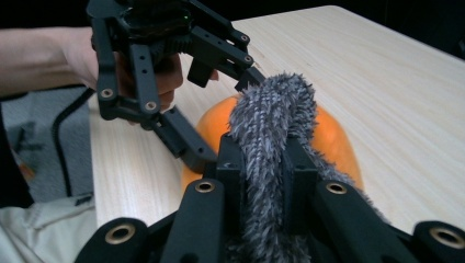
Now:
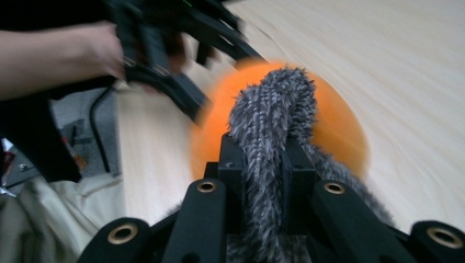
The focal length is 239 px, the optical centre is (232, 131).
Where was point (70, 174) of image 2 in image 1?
[19, 199]
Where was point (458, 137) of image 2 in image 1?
[439, 188]
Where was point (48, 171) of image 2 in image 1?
out of view
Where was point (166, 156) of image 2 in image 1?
[149, 193]
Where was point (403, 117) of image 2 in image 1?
[389, 164]
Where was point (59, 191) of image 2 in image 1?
[4, 222]
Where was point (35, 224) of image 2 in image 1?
out of view
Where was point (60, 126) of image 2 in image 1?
[4, 128]
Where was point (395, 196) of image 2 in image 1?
hidden
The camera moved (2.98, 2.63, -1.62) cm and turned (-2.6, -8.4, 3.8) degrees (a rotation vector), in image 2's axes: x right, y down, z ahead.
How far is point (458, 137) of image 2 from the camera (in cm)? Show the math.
In image 1: (439, 188)
Lens distortion: small
Without the rotation = (439, 188) rotated by (2.6, 8.4, -3.8) degrees = (511, 168)
Parallax in x = 511 - 458 = 53 px
Pixels from centre = 511 - 232 = 279 px
Depth = (focal length · move right - pixels from centre · move ahead) / parallax = (239 · 2.98 - 279 · (-1.62)) / 53 = (712.22 - (-451.98)) / 53 = 1164.2 / 53 = 22.0 cm
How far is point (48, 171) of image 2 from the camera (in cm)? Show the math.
In image 1: out of view, so can't triangulate
Depth ≈ 43.1 cm
